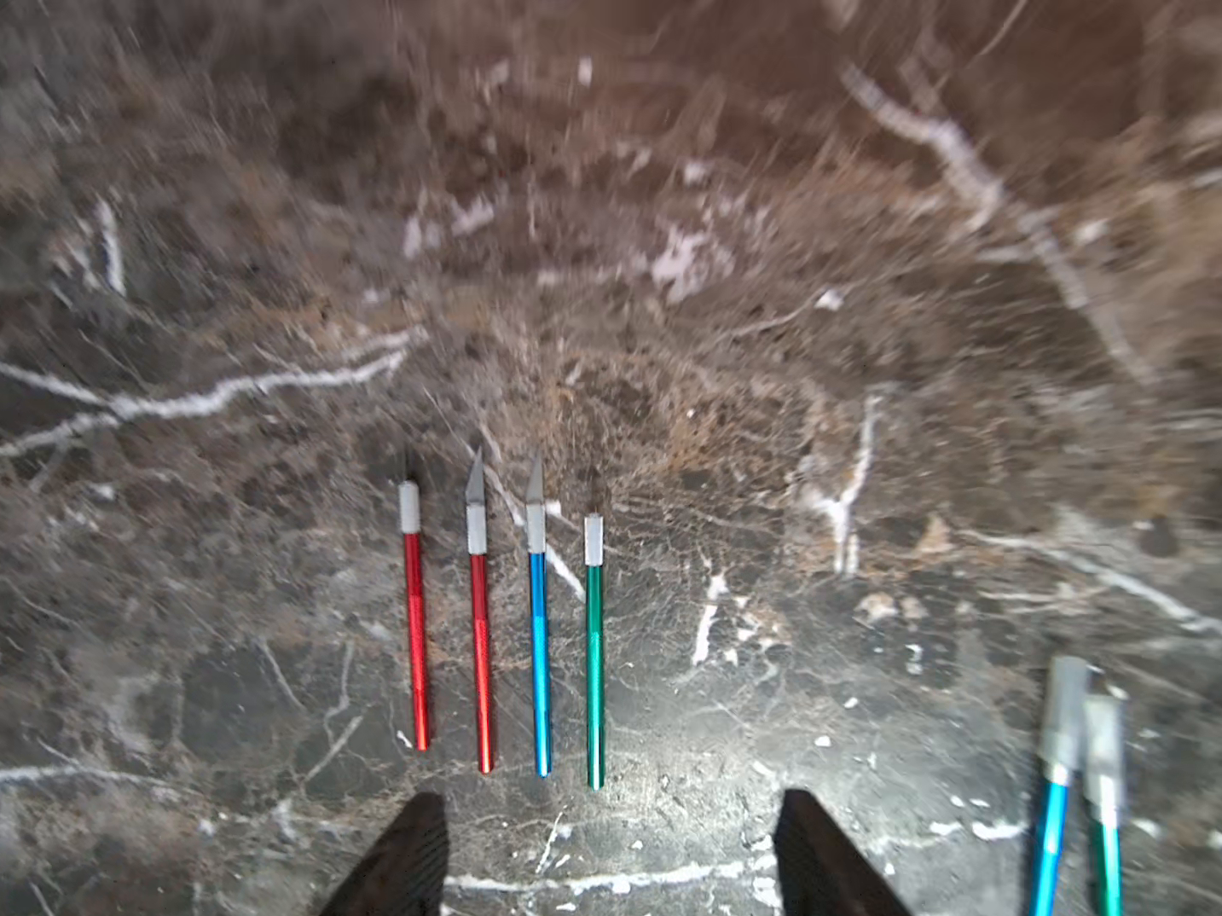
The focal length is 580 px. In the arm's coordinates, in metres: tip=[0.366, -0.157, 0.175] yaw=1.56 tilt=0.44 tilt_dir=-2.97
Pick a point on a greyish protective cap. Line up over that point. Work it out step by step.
Greyish protective cap: at (1068, 673)
Going straight down, the gripper lands at: (640, 604)
Gap right in the image ≈ 0.170 m
Gap up in the image ≈ -0.021 m
Image right, in the arm's axes = (cos(yaw), sin(yaw)) = (cos(1.56), sin(1.56)) = (0.011, 1.000)
Image up, in the arm's axes = (-sin(yaw), cos(yaw)) = (-1.000, 0.011)
Move = gap right × image right + gap up × image up = 0.170 × (0.011, 1.000) + (-0.021) × (-1.000, 0.011) = (0.023, 0.170) m
Goal = tip + move = (0.366, -0.157) + (0.023, 0.170) = (0.389, 0.013) m
Length of the move = √(0.023² + 0.170²) = 0.172 m
Lined up already (within 0.02 m)? 0.172 ≥ 0.02, so no
